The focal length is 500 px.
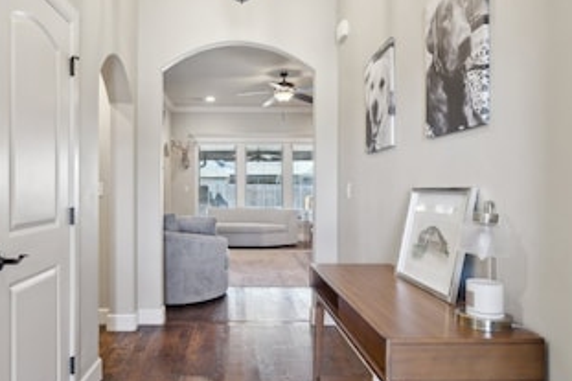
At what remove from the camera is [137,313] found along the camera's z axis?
4.23m

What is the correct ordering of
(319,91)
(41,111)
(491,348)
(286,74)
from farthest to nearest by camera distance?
(286,74) → (319,91) → (41,111) → (491,348)

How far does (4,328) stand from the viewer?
6.00 ft

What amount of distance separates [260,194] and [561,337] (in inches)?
381

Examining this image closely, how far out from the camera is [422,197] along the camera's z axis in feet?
7.53

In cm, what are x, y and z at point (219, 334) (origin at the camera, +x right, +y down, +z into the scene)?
(-56, 118, 410)

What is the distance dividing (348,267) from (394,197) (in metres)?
0.49

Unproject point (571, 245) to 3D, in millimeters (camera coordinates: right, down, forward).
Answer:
(746, 147, 1405)

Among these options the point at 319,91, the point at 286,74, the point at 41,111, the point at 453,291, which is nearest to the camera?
the point at 453,291

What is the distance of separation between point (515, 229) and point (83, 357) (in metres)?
2.28

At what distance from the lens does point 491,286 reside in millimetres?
1543

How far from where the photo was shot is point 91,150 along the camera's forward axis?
2865 millimetres

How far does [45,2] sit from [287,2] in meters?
2.66

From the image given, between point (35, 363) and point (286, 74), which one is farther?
point (286, 74)

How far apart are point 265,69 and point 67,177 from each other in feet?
16.9

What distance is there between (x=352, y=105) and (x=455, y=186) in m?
2.00

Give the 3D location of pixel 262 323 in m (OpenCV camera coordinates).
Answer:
(-0.23, 1.18, 4.47)

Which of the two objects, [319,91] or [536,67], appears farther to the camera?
[319,91]

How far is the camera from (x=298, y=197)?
11091 millimetres

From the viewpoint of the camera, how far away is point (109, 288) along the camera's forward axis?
13.9 ft

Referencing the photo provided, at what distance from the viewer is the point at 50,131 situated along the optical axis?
2262 mm

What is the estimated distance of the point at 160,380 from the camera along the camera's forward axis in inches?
122

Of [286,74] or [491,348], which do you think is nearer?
[491,348]
